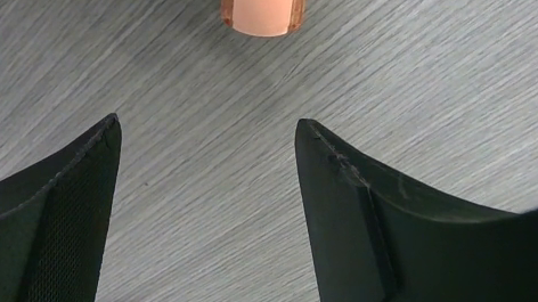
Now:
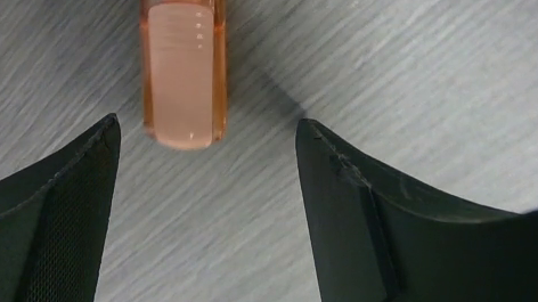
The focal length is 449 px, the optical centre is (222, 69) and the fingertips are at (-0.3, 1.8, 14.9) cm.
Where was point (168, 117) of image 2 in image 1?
[247, 2]
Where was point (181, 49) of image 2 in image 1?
out of view
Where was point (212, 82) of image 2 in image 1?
out of view
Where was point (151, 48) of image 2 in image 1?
out of view
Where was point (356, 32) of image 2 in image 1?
out of view
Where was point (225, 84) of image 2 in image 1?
out of view
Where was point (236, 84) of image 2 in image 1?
out of view
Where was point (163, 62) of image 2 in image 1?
out of view
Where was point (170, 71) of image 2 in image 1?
out of view
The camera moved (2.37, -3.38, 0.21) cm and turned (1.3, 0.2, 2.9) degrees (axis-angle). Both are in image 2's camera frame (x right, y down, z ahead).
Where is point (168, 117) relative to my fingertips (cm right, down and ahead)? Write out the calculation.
Same point in image 1: (247, 2)
Lens distortion: small
Corrected for the turn = (247, 2) rotated by (-1.3, -0.2, -2.9) degrees = (242, 11)
Shift in y = 11 - 117 = -106 px
Pixels from centre = 11 - 69 = -58 px
Depth = (focal length * move down - pixels from centre * move ahead) / shift = (449 * (-3.38) - (-58) * 0.21) / (-106) = (-1517.62 - (-12.18)) / (-106) = -1505.44 / (-106) = 14.2 cm
Right of the camera = (x - centre x) * depth / focal length = (168 - 222) * 14.2 / 449 = -1.7 cm
Down from the camera = (y - centre y) * depth / focal length = (117 - 69) * 14.2 / 449 = 1.5 cm
From the fingertips = (right, down, depth) - fingertips = (-1.7, 1.5, 14.2) - (-0.3, 1.8, 14.9) = (-1.4, -0.3, -0.7) cm
Would closing now pinch that exact spot? yes
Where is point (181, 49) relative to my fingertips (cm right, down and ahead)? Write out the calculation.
Same point in image 1: out of view, so can't triangulate
Depth ~ 13.0 cm
Right of the camera = (x - centre x) * depth / focal length = (181 - 222) * 13.0 / 449 = -1.2 cm
Down from the camera = (y - centre y) * depth / focal length = (49 - 69) * 13.0 / 449 = -0.6 cm
From the fingertips = (right, down, depth) - fingertips = (-1.2, -0.6, 13.0) - (-0.3, 1.8, 14.9) = (-0.9, -2.4, -1.9) cm
Would closing now pinch that exact spot? no
